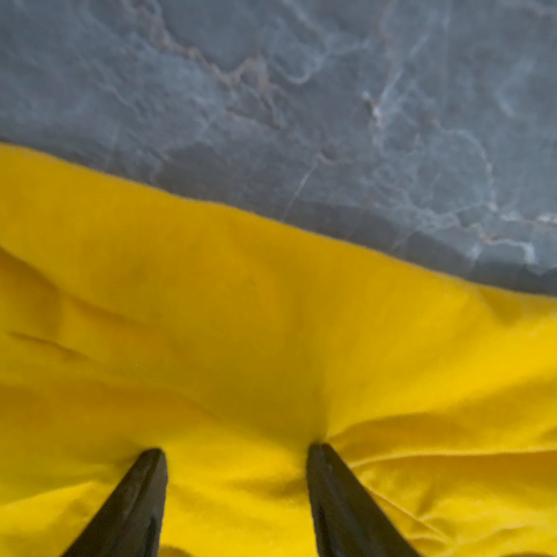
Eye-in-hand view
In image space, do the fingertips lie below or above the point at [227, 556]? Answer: The fingertips appear above the point at [227, 556] in the frame.
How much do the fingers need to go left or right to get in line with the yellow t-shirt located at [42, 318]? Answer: Compared with the fingertips, the yellow t-shirt located at [42, 318] sits off to the side by 4.4 cm to the left.
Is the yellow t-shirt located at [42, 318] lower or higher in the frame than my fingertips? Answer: In the frame, the yellow t-shirt located at [42, 318] appears higher than the fingertips.
